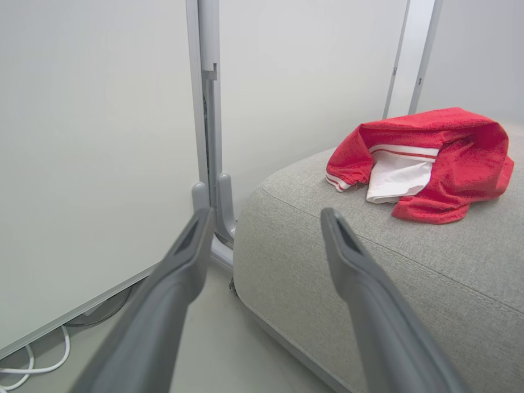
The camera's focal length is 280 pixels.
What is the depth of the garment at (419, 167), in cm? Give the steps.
Actual span: about 13.6 cm
Opposite edges: (410, 115), (429, 222)
Span in pixels = sqrt((429 - 410)^2 + (222 - 115)^2) = 109 px
Distance = focal length * actual span / span in pixels = 280 * 13.6 / 109 = 34.9 cm
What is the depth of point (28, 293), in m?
0.45
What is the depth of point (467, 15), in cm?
102.7
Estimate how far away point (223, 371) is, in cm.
51.0
